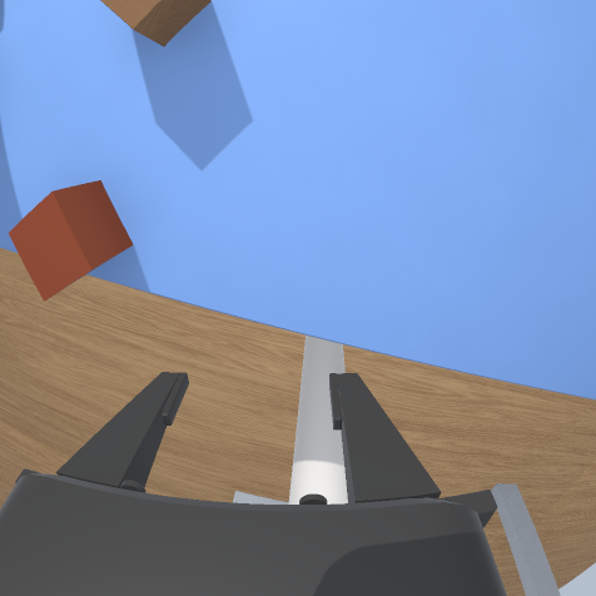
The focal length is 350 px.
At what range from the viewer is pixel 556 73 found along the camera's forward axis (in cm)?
14.5

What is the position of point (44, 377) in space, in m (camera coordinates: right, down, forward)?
(-1.227, 0.385, 1.384)

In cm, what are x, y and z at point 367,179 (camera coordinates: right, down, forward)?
(3.8, -6.5, 18.5)

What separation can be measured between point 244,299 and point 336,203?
81mm

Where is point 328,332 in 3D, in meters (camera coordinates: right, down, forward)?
(0.019, 0.022, 0.223)

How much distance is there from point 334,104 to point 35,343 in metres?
1.696

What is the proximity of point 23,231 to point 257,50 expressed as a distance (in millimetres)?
165

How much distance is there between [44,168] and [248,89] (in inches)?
5.95

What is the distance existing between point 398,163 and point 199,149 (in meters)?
0.111

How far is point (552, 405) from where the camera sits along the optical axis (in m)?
1.254

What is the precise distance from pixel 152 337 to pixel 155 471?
83.2 cm

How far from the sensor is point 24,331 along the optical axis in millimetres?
1285

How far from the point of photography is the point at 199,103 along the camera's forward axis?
0.172 m

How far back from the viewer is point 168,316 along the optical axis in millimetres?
1190

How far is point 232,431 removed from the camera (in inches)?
54.66

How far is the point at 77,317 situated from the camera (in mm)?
1226

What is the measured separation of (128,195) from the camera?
196 mm

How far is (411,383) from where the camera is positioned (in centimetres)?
123.6
